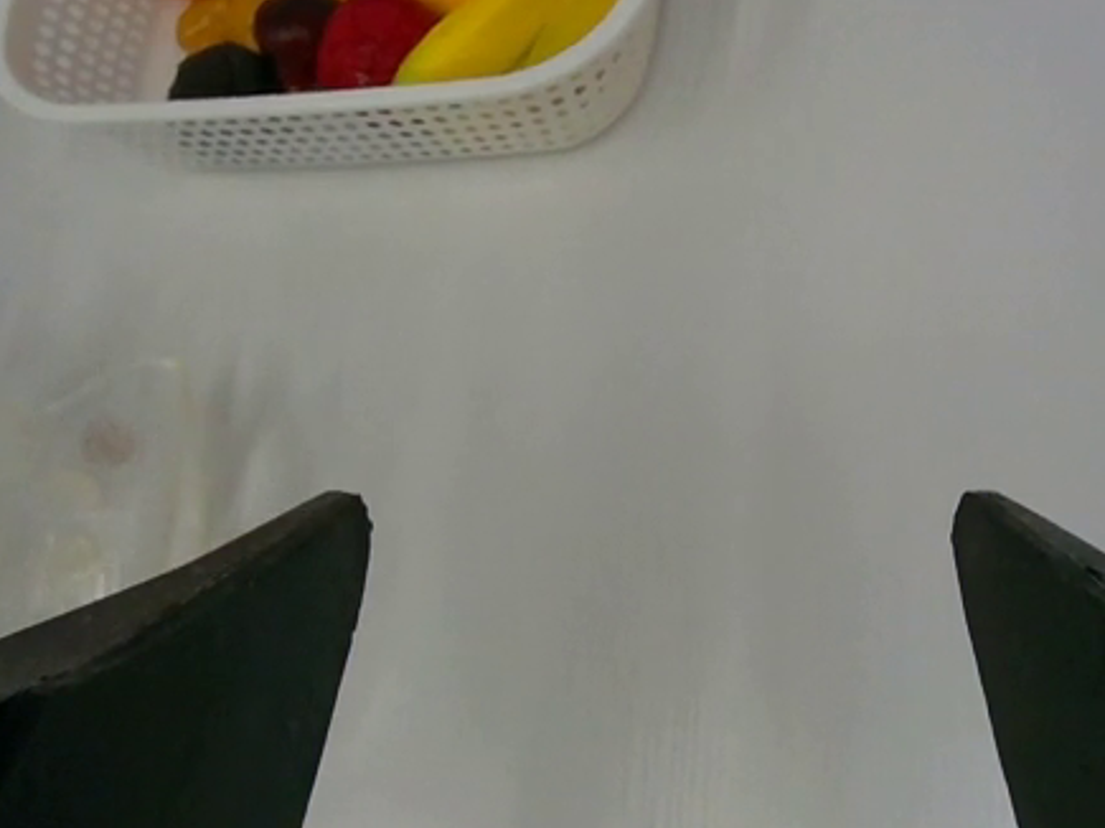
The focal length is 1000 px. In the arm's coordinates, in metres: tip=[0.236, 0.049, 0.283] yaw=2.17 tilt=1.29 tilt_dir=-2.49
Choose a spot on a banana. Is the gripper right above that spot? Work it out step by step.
Banana: at (488, 34)
Where the gripper would land: (788, 698)
Gap right in the image ≈ -0.122 m
Gap up in the image ≈ 0.289 m
Image right, in the arm's axes = (cos(yaw), sin(yaw)) = (cos(2.17), sin(2.17)) = (-0.564, 0.826)
Image up, in the arm's axes = (-sin(yaw), cos(yaw)) = (-0.826, -0.564)
Move = gap right × image right + gap up × image up = -0.122 × (-0.564, 0.826) + 0.289 × (-0.826, -0.564) = (-0.170, -0.264) m
Goal = tip + move = (0.236, 0.049) + (-0.170, -0.264) = (0.066, -0.215) m
Distance to move = √((-0.170)² + (-0.264)²) = 0.314 m
Lined up (within 0.02 m)? 0.314 ≥ 0.02, so no
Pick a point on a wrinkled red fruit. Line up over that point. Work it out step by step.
Wrinkled red fruit: at (374, 26)
Where the gripper would land: (788, 698)
Gap right in the image ≈ -0.182 m
Gap up in the image ≈ 0.306 m
Image right, in the arm's axes = (cos(yaw), sin(yaw)) = (cos(2.17), sin(2.17)) = (-0.564, 0.826)
Image up, in the arm's axes = (-sin(yaw), cos(yaw)) = (-0.826, -0.564)
Move = gap right × image right + gap up × image up = -0.182 × (-0.564, 0.826) + 0.306 × (-0.826, -0.564) = (-0.150, -0.323) m
Goal = tip + move = (0.236, 0.049) + (-0.150, -0.323) = (0.086, -0.274) m
Distance to move = √((-0.150)² + (-0.323)²) = 0.356 m
Lined up before the move (within 0.02 m)? 0.356 ≥ 0.02, so no
